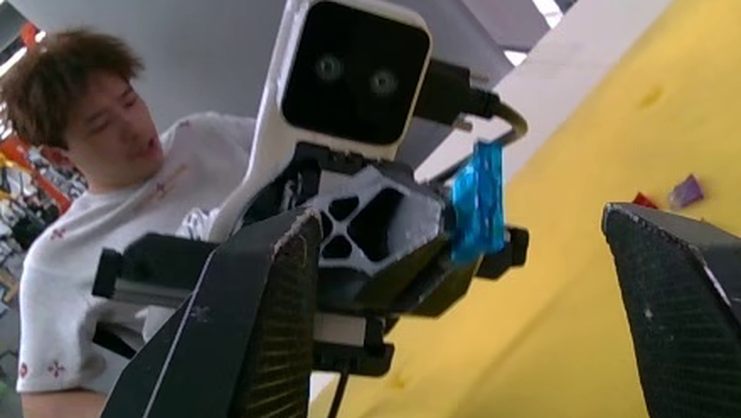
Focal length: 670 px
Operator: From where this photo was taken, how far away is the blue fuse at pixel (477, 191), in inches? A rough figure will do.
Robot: 4
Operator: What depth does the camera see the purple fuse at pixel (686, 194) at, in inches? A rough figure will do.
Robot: 14
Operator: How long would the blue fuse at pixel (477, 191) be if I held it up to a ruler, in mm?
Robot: 19
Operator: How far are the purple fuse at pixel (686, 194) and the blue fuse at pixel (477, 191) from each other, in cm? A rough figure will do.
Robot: 29
